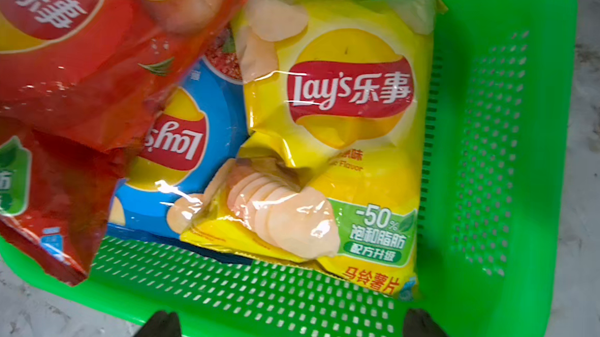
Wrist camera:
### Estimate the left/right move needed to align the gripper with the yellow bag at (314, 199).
Right by 0.012m.

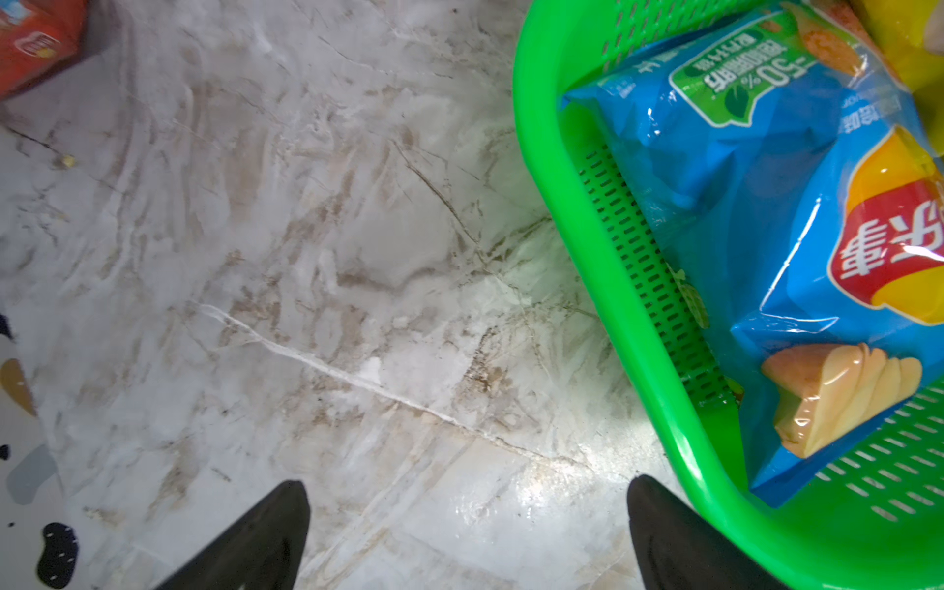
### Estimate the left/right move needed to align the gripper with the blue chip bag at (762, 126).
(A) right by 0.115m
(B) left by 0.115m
A

